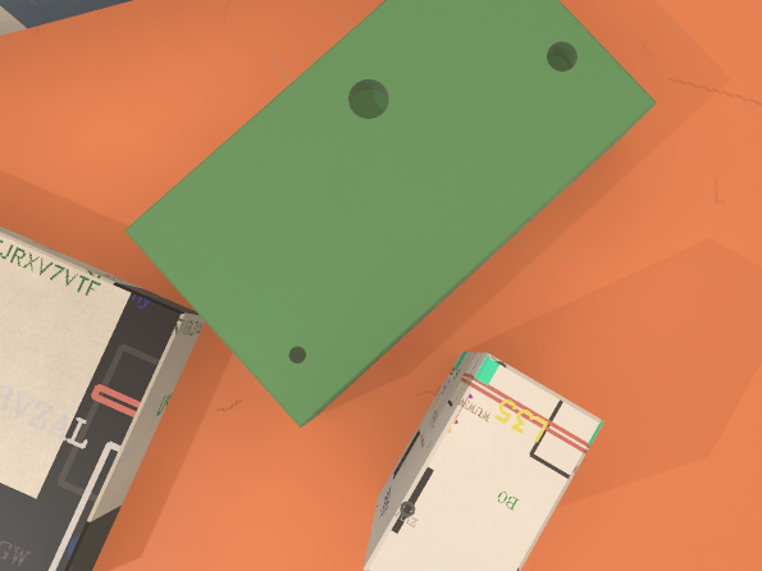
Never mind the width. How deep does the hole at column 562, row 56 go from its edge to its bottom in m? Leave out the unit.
0.012
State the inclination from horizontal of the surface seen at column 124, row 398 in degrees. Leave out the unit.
0
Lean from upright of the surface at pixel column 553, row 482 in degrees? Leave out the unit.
90
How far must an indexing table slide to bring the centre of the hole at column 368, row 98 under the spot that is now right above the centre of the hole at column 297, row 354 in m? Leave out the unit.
0.066
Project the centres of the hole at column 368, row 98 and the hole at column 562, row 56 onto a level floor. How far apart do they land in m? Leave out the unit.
0.050
